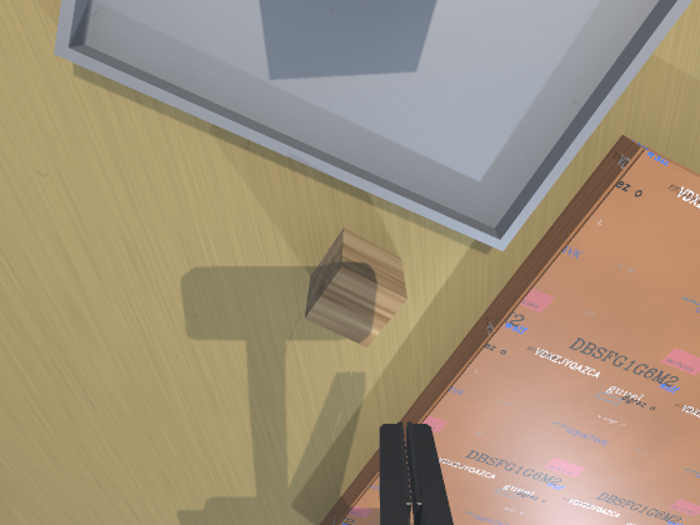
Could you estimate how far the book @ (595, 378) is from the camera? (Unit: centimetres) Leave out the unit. 18.7
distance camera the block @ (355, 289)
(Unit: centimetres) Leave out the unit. 15.0
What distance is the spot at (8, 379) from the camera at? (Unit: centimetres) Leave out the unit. 20.8
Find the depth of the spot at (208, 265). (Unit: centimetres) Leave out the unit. 17.5
